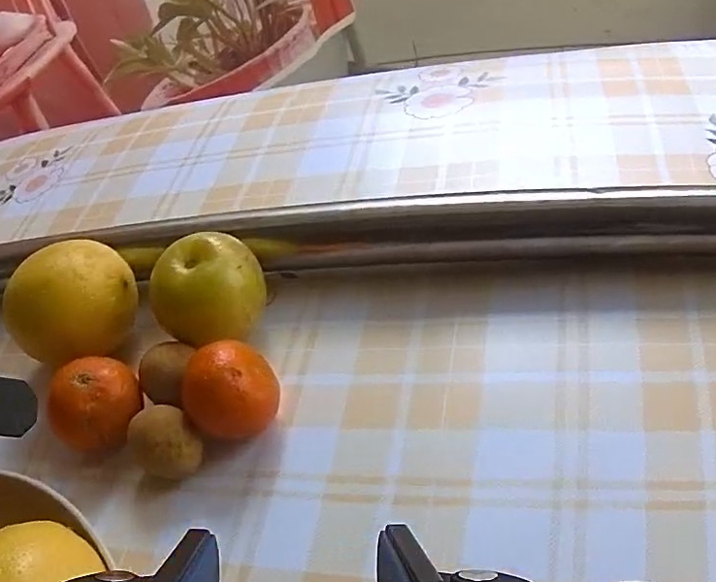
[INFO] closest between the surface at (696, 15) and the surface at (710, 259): surface at (710, 259)
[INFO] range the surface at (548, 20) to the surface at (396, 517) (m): 1.298
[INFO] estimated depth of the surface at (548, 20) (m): 1.314
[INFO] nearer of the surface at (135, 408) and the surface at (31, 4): surface at (135, 408)
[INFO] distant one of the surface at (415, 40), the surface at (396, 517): surface at (415, 40)
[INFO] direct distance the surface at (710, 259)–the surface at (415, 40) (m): 1.225
